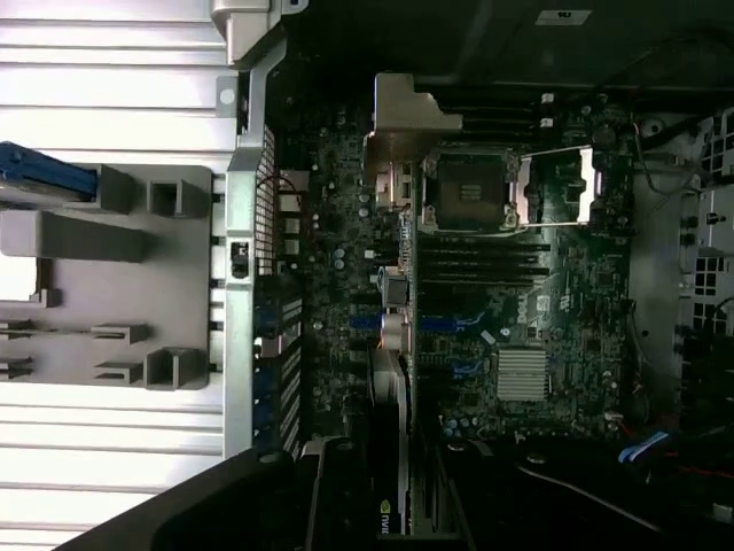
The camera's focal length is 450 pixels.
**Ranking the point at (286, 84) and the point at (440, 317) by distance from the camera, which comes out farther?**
the point at (440, 317)

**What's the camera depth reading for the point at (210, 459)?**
42.2 centimetres

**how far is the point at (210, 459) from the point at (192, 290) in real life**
15.9 centimetres

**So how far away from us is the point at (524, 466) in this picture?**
10.0 centimetres

